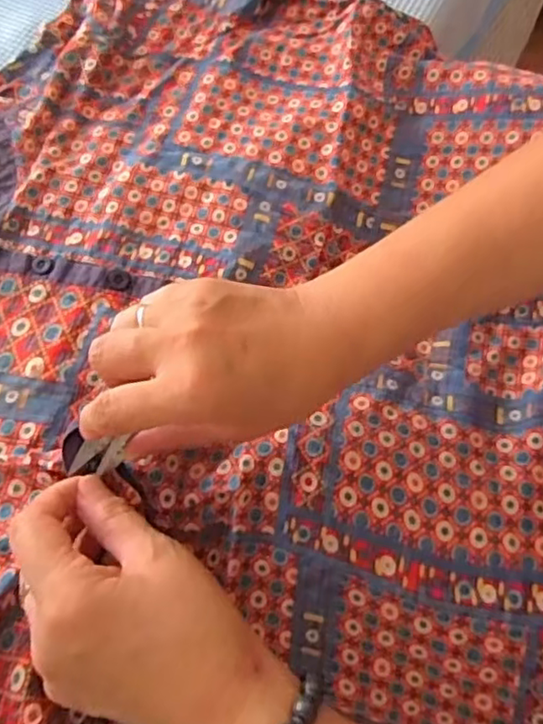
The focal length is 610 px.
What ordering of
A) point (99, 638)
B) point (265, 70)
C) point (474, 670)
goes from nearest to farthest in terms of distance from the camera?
point (99, 638) < point (474, 670) < point (265, 70)

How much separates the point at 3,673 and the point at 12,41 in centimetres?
44.5

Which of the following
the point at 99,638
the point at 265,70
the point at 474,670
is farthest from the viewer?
the point at 265,70

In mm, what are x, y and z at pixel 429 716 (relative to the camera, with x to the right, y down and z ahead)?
(86, 183, 360)

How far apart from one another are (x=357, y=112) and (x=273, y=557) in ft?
1.003

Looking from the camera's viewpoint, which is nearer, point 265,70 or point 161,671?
point 161,671

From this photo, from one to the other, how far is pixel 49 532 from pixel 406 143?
0.358 m

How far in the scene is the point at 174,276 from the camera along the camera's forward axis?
15.45 inches

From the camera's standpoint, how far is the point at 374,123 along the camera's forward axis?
43.8cm

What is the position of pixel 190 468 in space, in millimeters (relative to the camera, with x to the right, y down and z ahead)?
(-45, 55, 363)

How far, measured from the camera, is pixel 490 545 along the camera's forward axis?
333 millimetres

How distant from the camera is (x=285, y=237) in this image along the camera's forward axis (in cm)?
40.6

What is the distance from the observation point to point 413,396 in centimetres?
37.9

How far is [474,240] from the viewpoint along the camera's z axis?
0.297 meters

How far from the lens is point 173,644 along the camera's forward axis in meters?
0.259

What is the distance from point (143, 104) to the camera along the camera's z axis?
441 millimetres

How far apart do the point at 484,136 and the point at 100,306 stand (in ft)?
0.985

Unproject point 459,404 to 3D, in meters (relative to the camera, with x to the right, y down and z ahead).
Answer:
(0.115, 0.020, 0.376)

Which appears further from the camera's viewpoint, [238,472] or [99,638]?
[238,472]

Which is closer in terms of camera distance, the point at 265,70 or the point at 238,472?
the point at 238,472

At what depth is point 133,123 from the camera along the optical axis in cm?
43.4

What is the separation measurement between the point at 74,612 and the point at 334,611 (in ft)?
0.496

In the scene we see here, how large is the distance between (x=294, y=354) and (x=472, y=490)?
13.7cm
